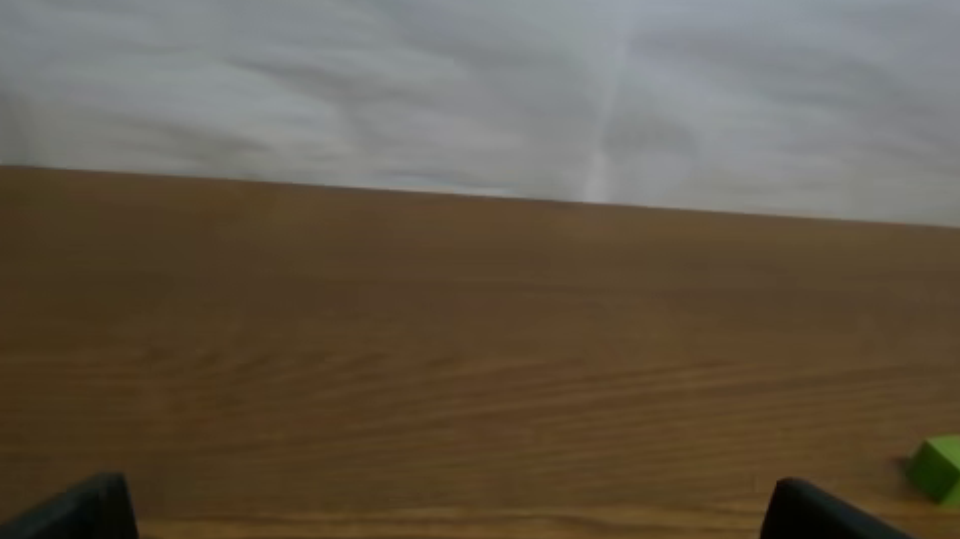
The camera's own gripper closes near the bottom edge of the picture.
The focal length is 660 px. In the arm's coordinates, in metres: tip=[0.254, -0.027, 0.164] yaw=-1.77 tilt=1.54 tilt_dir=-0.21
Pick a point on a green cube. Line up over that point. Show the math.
Green cube: at (952, 473)
Spot straight below the gripper: below the picture
Offset right in the picture ≈ 0.285 m
Offset up in the picture ≈ 0.203 m
Picture right, in the arm's axes = (cos(yaw), sin(yaw)) = (cos(-1.77), sin(-1.77)) = (-0.198, -0.980)
Picture up, in the arm's axes = (-sin(yaw), cos(yaw)) = (0.980, -0.198)
Move = offset right × picture right + offset up × picture up = 0.285 × (-0.198, -0.980) + 0.203 × (0.980, -0.198) = (0.143, -0.319) m
New position = tip + move = (0.254, -0.027) + (0.143, -0.319) = (0.397, -0.346) m
Length of the move = √(0.143² + (-0.319)²) = 0.350 m
Already lined up (within 0.02 m)? 0.350 ≥ 0.02, so no
